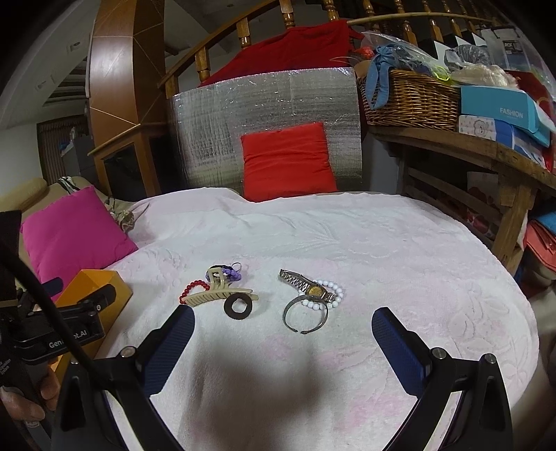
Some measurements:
Operator: Pixel <339, 254> from pixel <158, 401>, distance, in centimetres? Answer in a sentence.
Robot: The actual distance between pixel <339, 254> and pixel <158, 401> is close to 38.7 centimeters.
Operator: Need to know the nearer one: pixel <289, 82> or pixel <339, 254>. Answer in a sentence.
Robot: Of pixel <289, 82> and pixel <339, 254>, the one in front from the camera's view is pixel <339, 254>.
Operator: How far is pixel <217, 151> to pixel <300, 299>, in centimetres? Answer in a sentence.
Robot: The distance of pixel <217, 151> from pixel <300, 299> is about 100.9 centimeters.
Operator: Please tell me the depth of pixel <158, 401> as seen from the camera. Answer in centimetres. Answer in a sentence.
Robot: Seen from the camera, pixel <158, 401> lies at a depth of 17.9 centimeters.
Operator: Depth of pixel <287, 64> from the viewer, in centimetres? Answer in a sentence.
Robot: The camera is separated from pixel <287, 64> by 78.1 centimeters.
Operator: which one closer to camera, pixel <217, 151> or pixel <303, 186>? Answer in a sentence.
Robot: Measured from the camera, the closer of pixel <217, 151> and pixel <303, 186> is pixel <303, 186>.
Operator: What distance separates pixel <300, 299> from the camera, in centimetres? Answer in a sentence.
Robot: The distance between the camera and pixel <300, 299> comes out to 31.6 centimeters.
Operator: Any idea how far pixel <289, 82> is from pixel <303, 186>, in centimetres? Answer in a sentence.
Robot: The actual distance between pixel <289, 82> and pixel <303, 186> is close to 55.7 centimeters.
